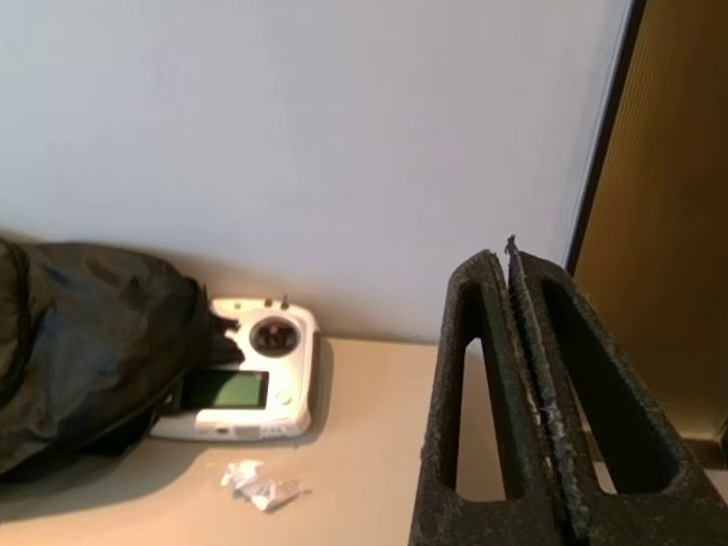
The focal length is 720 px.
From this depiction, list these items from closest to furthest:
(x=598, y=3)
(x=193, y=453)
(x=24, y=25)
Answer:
(x=598, y=3) < (x=24, y=25) < (x=193, y=453)

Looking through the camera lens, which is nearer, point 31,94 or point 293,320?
point 31,94

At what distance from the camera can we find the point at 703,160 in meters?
0.63

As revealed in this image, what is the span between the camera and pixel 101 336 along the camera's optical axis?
2.243ft

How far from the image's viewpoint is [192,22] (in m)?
0.59

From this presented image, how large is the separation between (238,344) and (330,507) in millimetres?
195

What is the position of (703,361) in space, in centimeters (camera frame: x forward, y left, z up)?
(84.7, -41.3, -10.8)

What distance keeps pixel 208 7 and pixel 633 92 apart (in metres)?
0.34

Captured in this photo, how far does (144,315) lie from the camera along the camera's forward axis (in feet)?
2.27

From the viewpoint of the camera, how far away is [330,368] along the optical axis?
78.9 centimetres

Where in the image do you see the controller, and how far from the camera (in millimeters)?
(247,381), 730 millimeters

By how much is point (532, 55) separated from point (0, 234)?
1.899 feet

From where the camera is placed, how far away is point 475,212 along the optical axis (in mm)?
690

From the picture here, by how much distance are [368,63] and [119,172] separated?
0.897ft

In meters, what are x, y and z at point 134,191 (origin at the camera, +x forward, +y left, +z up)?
(0.723, 0.223, 0.079)

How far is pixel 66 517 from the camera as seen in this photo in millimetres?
674

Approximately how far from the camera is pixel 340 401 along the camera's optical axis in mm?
759

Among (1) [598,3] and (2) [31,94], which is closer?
(1) [598,3]
